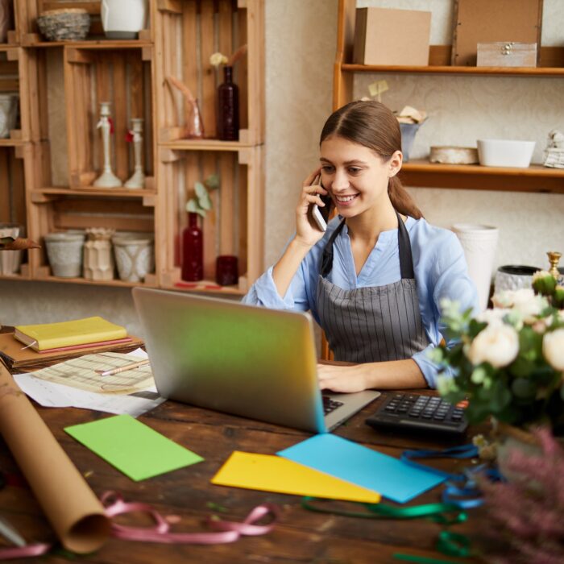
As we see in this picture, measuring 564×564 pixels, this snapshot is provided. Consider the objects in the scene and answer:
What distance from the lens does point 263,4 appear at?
129 inches

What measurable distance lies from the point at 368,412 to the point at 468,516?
0.43 m

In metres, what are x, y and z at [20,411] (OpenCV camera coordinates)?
(-0.45, 0.22, 1.30)

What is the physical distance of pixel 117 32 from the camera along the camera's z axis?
3.30m

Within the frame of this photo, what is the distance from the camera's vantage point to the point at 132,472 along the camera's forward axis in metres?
1.18

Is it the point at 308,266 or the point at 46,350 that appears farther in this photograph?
the point at 308,266

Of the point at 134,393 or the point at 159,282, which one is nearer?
the point at 134,393

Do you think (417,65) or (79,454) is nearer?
(79,454)

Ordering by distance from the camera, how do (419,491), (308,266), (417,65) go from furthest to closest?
(417,65)
(308,266)
(419,491)

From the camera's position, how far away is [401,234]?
6.80 feet

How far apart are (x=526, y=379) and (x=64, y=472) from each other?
0.65 meters

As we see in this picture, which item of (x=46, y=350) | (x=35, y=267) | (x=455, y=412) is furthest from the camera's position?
(x=35, y=267)

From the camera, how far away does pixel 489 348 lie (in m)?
0.98

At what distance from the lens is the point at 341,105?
3.02 meters

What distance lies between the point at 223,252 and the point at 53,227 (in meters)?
0.88

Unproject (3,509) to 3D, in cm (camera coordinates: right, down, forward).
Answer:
(-40, 32, 107)

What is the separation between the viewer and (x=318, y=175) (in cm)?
227

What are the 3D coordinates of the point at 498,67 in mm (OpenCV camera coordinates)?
(831, -825, 2891)

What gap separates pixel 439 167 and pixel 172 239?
128 cm

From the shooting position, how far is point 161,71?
3.28 meters

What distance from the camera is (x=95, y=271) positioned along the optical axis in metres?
3.53

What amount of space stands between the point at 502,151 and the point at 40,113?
7.11 feet

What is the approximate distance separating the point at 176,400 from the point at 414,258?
83 cm
